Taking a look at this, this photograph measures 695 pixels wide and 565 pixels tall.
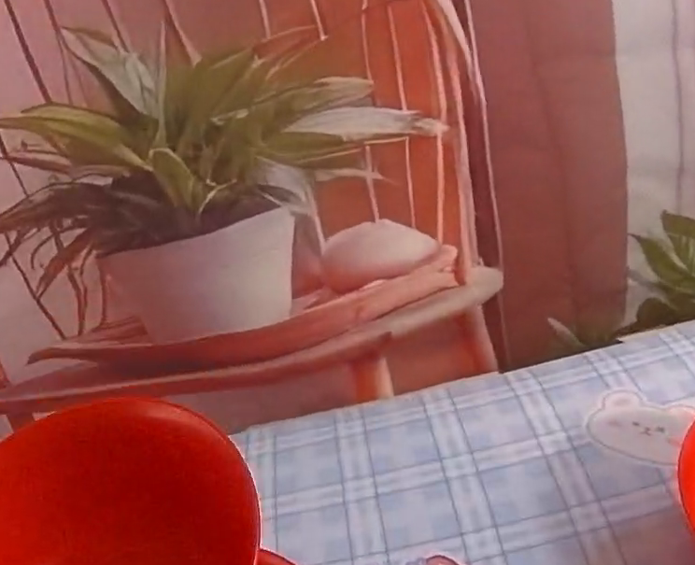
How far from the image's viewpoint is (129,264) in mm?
493

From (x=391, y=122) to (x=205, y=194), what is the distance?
0.14m

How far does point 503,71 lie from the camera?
18.38 inches

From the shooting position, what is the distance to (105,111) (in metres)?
0.43

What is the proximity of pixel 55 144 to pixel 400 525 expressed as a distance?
32.9 cm

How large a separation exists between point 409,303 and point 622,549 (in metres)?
0.30

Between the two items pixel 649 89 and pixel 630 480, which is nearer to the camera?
pixel 630 480

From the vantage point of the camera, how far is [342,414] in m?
0.40

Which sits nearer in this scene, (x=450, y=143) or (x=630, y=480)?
(x=630, y=480)

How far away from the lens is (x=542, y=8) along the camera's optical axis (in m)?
0.45

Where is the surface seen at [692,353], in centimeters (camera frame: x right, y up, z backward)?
(20.7, -3.2, -37.9)

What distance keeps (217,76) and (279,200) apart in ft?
0.33

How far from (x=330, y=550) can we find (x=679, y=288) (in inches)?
16.62

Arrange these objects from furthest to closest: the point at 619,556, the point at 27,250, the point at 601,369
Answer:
the point at 27,250 → the point at 601,369 → the point at 619,556

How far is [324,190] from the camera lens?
491 mm

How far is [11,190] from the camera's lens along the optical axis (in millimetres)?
449

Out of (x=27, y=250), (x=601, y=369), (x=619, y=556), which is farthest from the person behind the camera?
(x=27, y=250)

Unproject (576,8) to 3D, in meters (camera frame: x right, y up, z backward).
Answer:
(0.165, 0.196, -0.447)

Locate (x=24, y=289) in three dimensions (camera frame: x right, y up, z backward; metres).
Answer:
(-0.242, 0.001, -0.490)

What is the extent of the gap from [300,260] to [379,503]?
0.740 ft

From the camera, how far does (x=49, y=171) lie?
17.60 inches

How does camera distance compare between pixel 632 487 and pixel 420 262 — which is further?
pixel 420 262

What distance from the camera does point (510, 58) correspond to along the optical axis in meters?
0.46
